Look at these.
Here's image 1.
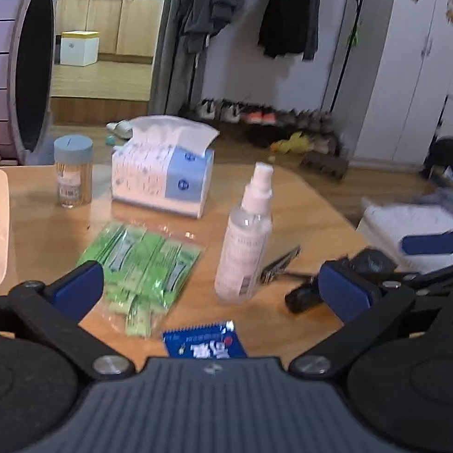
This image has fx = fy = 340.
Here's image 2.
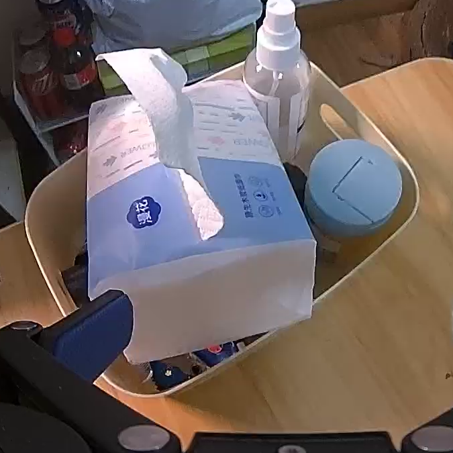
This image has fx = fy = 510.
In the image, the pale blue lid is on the right.
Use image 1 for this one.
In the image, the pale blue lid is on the left.
